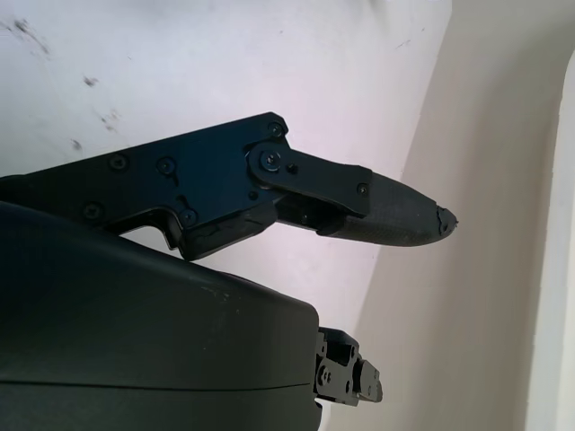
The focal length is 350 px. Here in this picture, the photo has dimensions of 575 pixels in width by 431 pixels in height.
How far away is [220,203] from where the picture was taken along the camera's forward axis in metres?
0.079

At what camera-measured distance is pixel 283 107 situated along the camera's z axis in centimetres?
25.0

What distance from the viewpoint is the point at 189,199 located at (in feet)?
0.252
